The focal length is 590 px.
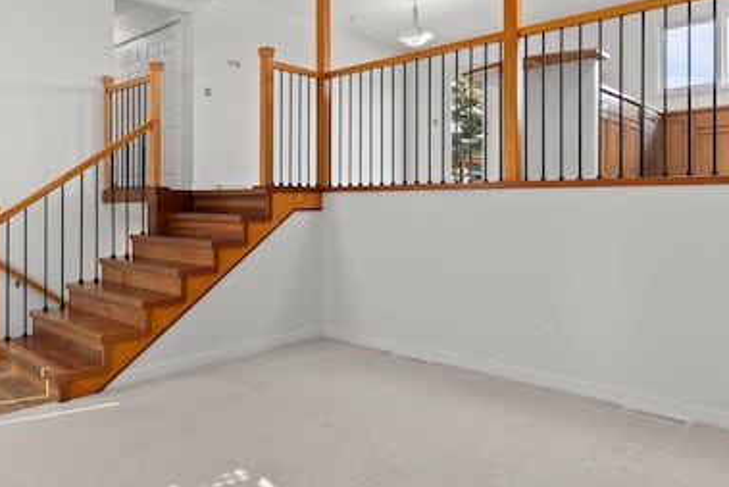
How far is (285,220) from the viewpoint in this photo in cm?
456

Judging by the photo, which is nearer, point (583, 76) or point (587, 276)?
point (587, 276)

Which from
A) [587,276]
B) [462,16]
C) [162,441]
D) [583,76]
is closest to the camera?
[162,441]

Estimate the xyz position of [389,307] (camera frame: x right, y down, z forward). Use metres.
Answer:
(0.17, 0.46, 4.45)

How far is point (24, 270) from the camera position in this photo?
487cm

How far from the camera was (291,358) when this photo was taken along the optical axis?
4211mm

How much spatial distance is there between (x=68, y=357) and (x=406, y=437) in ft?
7.34

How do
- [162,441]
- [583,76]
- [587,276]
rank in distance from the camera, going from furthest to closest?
1. [583,76]
2. [587,276]
3. [162,441]

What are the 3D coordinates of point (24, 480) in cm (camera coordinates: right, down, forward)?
(-136, 94, 233)

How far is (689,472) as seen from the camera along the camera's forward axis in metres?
2.56

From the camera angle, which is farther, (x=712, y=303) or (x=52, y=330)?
(x=52, y=330)

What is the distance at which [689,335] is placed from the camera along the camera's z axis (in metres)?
3.13

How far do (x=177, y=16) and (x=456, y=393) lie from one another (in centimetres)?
492

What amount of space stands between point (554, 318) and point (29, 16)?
15.9 feet

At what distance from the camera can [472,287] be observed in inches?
156

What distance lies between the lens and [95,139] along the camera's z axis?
531cm

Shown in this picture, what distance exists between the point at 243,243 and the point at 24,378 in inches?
64.3

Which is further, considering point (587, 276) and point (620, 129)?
point (620, 129)

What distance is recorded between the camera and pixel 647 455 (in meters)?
2.72

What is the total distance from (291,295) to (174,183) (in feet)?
8.16

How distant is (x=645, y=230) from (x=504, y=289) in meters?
0.89

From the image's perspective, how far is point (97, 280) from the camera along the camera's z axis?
4.61 m

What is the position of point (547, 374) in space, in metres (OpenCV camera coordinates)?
(1.07, 0.76, 3.66)
